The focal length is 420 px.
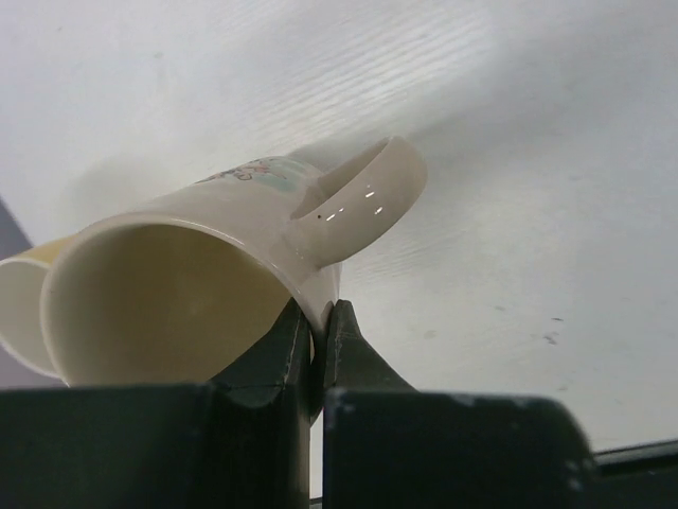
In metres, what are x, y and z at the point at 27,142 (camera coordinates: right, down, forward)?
(-0.242, -0.091, 0.322)

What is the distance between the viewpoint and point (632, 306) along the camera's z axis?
270mm

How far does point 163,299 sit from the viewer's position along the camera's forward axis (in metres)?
0.168

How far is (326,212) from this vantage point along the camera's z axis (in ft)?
0.396

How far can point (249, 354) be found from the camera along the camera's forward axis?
0.093 metres

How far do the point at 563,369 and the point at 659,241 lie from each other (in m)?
0.107

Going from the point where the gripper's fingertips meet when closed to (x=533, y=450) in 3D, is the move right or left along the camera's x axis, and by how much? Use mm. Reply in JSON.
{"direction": "right", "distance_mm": 20}

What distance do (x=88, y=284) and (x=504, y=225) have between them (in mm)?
234

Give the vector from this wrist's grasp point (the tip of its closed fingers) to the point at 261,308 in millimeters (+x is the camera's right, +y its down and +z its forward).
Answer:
(-29, 5, 41)

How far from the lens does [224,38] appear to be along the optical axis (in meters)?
0.262

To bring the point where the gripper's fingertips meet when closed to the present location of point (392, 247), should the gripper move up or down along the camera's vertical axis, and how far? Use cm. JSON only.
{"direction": "up", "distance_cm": 2.5}

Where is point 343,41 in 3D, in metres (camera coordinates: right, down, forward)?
(0.004, -0.130, 0.248)

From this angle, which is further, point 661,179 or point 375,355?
point 661,179

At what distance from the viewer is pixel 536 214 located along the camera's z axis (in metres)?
0.261

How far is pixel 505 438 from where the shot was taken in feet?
0.103

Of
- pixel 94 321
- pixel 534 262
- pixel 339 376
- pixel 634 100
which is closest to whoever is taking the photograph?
pixel 339 376

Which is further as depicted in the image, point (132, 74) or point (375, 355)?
point (132, 74)

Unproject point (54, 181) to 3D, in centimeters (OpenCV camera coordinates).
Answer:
(-22.6, -6.2, 33.0)

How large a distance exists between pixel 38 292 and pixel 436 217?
0.261 m

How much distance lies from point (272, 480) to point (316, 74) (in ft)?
0.809

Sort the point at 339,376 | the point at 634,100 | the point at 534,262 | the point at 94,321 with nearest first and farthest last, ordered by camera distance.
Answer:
the point at 339,376 → the point at 94,321 → the point at 634,100 → the point at 534,262

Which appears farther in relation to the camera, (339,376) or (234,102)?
(234,102)

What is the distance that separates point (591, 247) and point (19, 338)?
1.209 feet

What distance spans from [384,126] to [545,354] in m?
0.195

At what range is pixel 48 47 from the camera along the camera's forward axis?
28.9cm

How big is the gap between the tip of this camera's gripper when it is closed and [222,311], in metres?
0.058

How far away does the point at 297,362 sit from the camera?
0.089 meters
